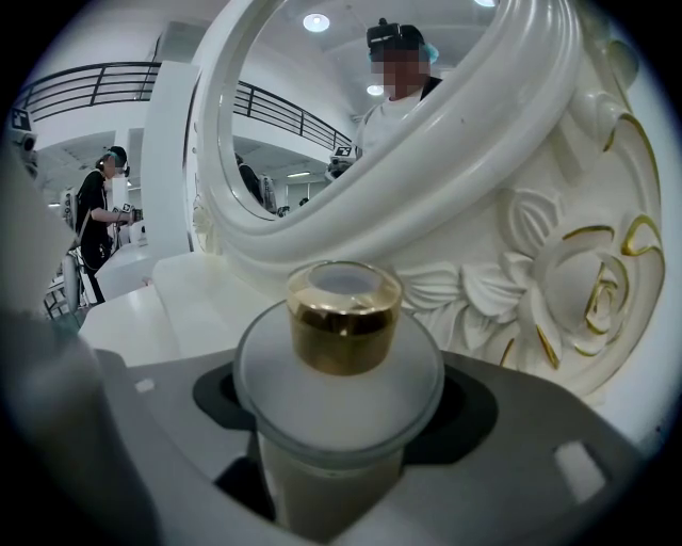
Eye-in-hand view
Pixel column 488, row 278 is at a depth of 7 centimetres.
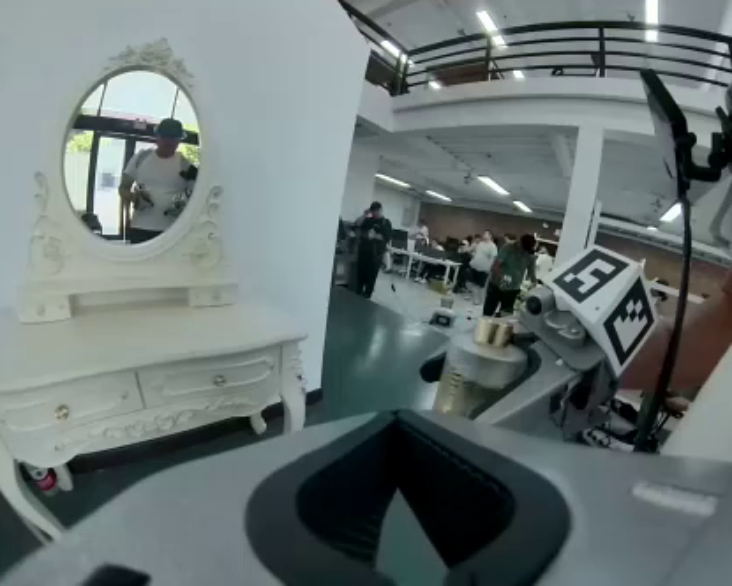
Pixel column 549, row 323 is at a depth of 19 centimetres.
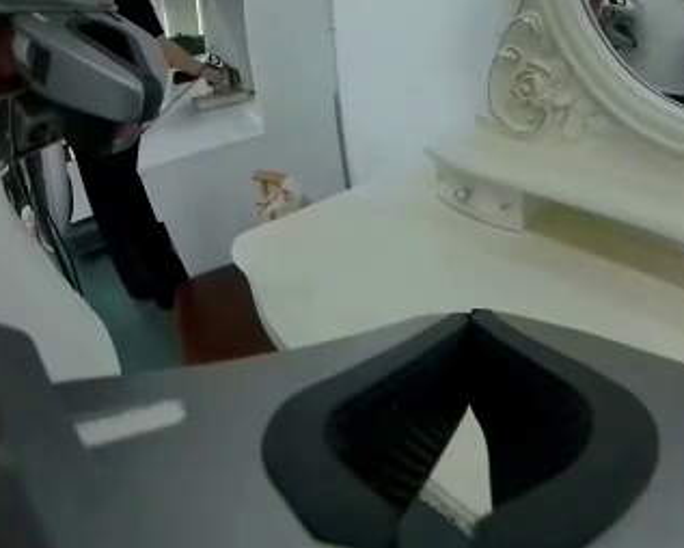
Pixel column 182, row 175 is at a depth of 93 centimetres.
